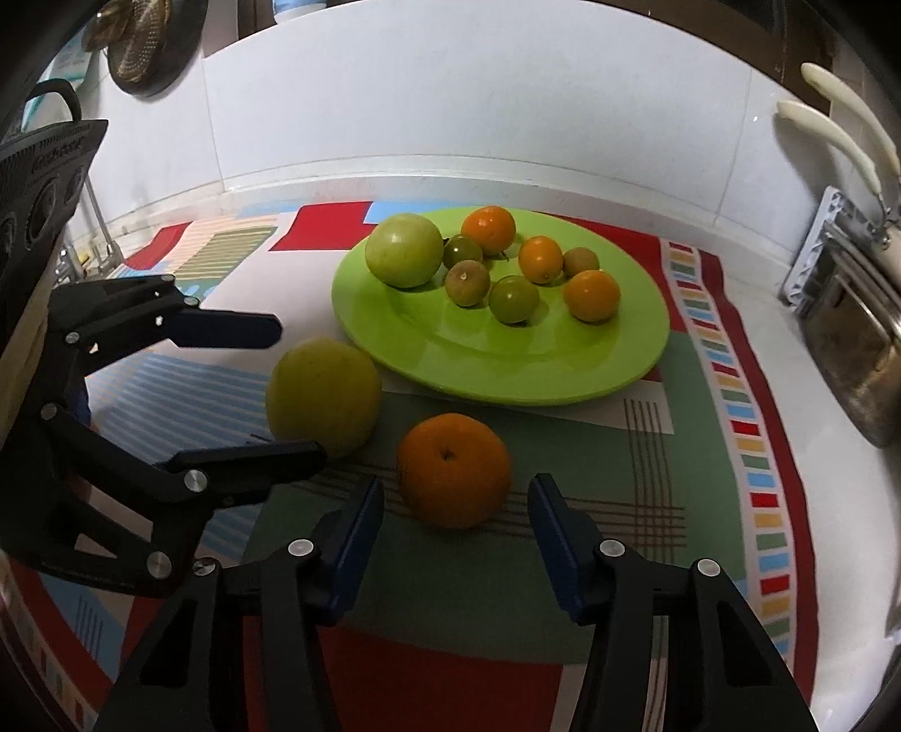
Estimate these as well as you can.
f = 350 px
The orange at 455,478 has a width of 3.9 centimeters.
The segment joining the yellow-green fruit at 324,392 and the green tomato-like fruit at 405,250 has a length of 11.2 centimeters.
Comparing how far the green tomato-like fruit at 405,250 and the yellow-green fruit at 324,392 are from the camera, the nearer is the yellow-green fruit.
